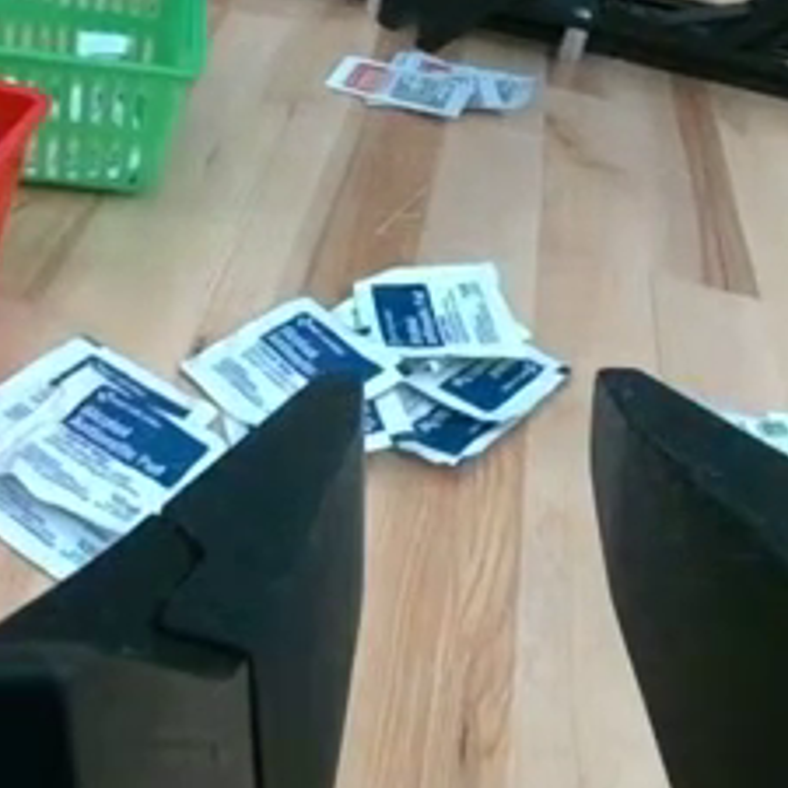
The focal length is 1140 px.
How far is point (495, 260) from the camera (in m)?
0.422
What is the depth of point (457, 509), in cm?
31.1
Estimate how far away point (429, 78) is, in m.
0.548
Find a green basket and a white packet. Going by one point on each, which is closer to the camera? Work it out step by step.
Green basket: pixel (50, 12), depth ≈ 46.8 cm
White packet: pixel (292, 344), depth ≈ 34.8 cm
Compare the depths: 34.8 < 46.8
Answer: white packet
